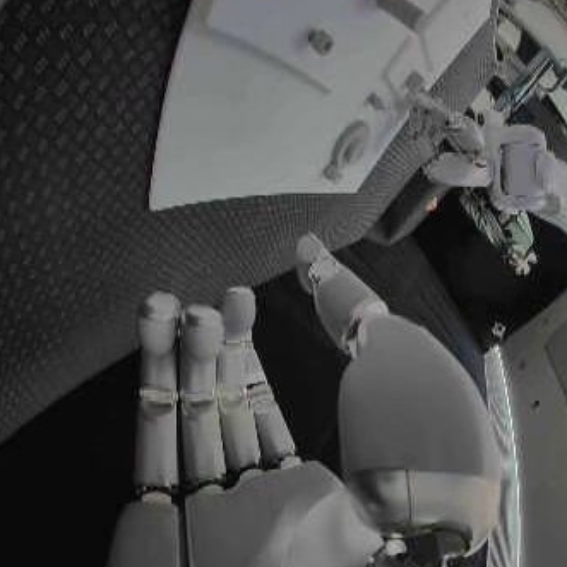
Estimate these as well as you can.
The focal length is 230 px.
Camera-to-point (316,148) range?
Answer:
~25.7 cm
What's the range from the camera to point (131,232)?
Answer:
~16.8 cm
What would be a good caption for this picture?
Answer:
A grey robotic hand held open beside a pale board on a dark textured surface.
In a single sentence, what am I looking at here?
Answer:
This is a wrist-camera style view of a robot's jointed grey hand near a light-coloured board with small fittings on it, set on a dark patterned surface.
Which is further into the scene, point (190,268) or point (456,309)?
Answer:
point (456,309)
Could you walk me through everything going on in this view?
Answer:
A grey robotic hand with jointed fingers reaches up from the bottom of the frame, near a pale board with a few small parts on it. The board rests on a dark, patterned surface. At the upper right there is another pale, mechanical-looking form, with a cluttered background behind it.
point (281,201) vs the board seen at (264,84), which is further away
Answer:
point (281,201)
